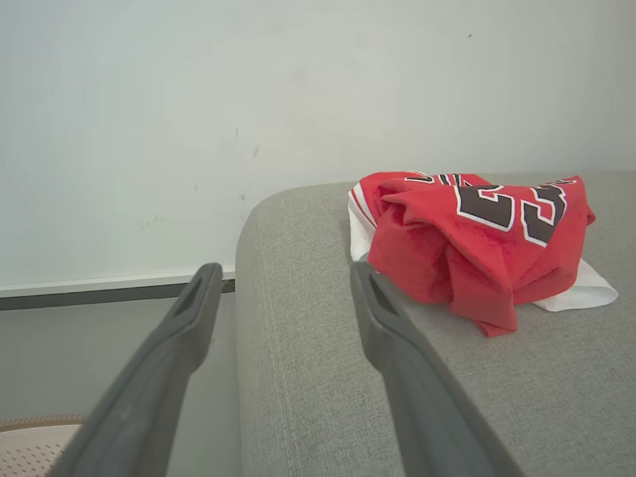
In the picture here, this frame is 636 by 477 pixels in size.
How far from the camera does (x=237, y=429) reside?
0.516 meters

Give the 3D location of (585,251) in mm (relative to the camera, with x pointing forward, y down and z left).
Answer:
(347, 14, -282)

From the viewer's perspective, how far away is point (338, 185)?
51.9 centimetres

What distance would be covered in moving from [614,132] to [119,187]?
1.030 m

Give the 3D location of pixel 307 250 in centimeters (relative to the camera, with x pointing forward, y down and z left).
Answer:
(36.6, 1.4, 1.2)

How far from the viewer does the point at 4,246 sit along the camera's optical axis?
0.618 metres

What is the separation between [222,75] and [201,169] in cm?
17.0

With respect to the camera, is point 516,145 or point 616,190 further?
point 516,145

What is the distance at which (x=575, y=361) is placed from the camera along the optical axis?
9.37 inches

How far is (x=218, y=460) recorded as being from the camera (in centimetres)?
47.5

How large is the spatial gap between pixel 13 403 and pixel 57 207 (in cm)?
37.8

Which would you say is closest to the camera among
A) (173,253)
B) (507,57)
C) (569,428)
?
(569,428)

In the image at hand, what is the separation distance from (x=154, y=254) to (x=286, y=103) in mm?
422

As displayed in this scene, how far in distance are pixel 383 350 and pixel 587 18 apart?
2.612 feet

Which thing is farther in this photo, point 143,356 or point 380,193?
point 380,193

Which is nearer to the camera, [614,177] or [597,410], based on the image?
[597,410]

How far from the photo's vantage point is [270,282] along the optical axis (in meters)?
0.347

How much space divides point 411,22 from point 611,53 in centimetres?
40.3

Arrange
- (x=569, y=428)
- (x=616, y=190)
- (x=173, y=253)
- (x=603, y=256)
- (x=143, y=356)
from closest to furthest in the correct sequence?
(x=143, y=356) < (x=569, y=428) < (x=603, y=256) < (x=616, y=190) < (x=173, y=253)

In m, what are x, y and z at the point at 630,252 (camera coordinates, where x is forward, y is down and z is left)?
(0.347, 0.014, -0.331)

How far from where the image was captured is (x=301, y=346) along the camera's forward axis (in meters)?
0.272

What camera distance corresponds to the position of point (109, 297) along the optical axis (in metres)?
0.727

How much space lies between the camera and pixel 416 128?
2.123ft
